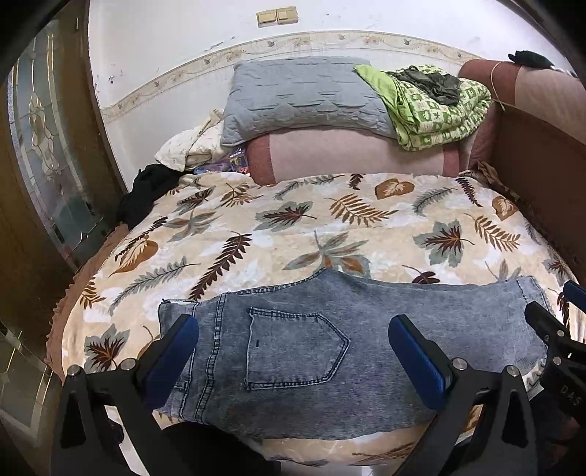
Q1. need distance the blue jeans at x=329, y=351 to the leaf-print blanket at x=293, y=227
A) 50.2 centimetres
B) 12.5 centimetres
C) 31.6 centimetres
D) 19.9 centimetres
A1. C)

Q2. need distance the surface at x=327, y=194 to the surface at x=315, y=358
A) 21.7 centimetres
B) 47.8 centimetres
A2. B)

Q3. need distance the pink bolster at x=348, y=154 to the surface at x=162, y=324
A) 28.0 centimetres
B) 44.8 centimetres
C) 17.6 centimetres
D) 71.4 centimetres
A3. D)

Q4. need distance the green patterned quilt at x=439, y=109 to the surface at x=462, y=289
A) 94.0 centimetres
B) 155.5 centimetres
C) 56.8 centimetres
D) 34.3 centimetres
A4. C)

